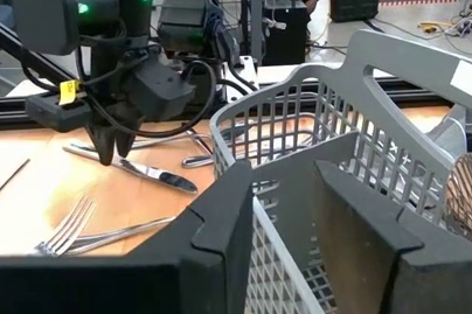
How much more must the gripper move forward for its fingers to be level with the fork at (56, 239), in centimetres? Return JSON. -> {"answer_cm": 19.7}
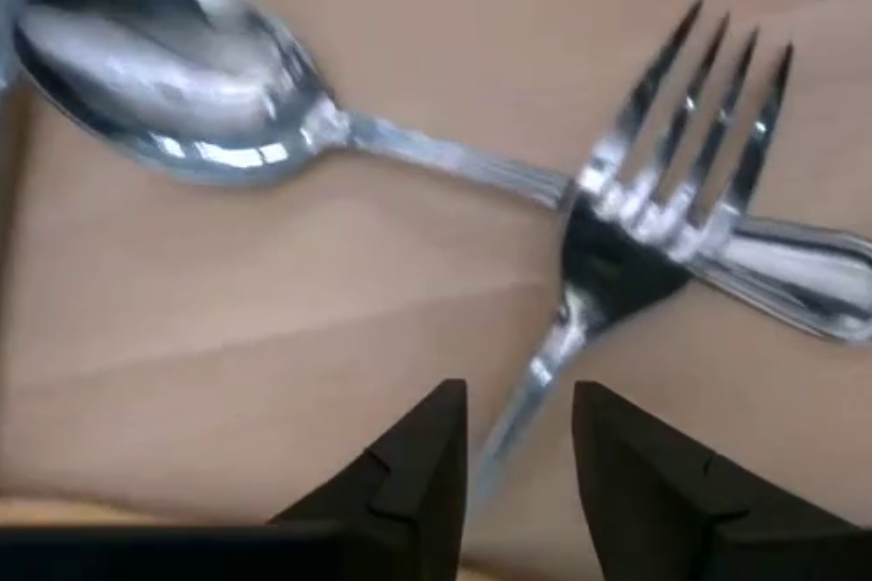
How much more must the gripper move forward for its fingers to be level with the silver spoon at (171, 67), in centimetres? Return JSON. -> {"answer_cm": 3.8}
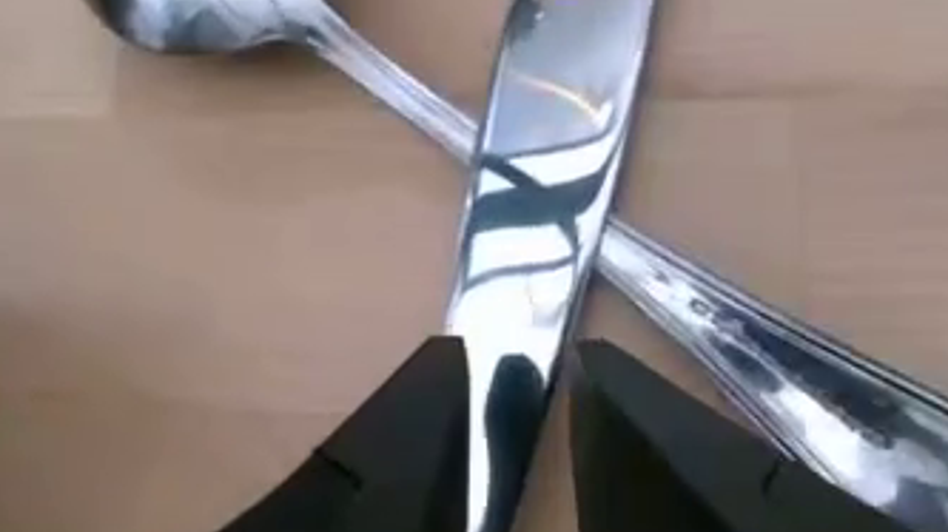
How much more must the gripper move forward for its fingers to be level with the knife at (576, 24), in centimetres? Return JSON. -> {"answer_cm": 3.8}
